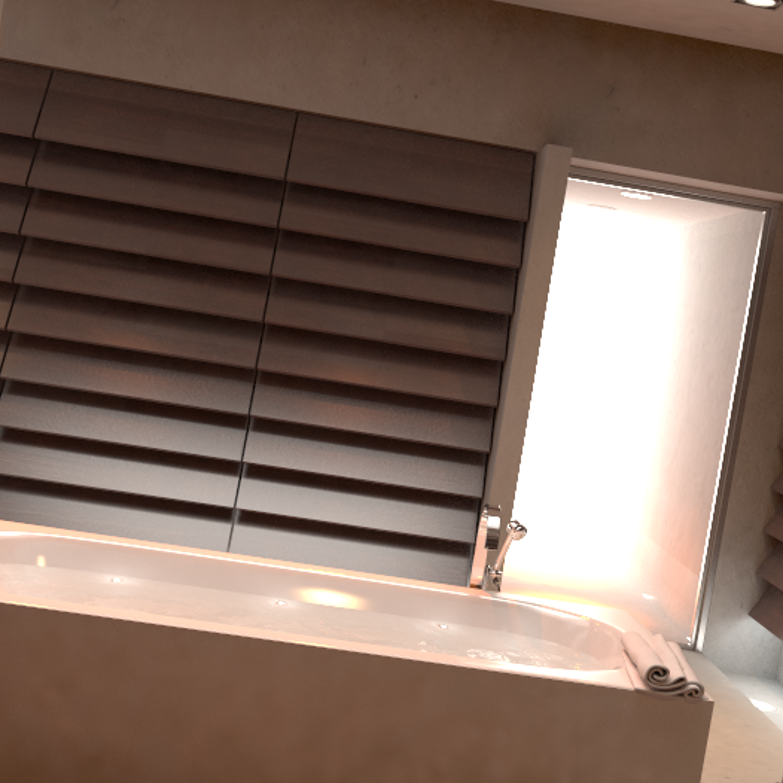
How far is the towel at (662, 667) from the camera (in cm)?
316.0
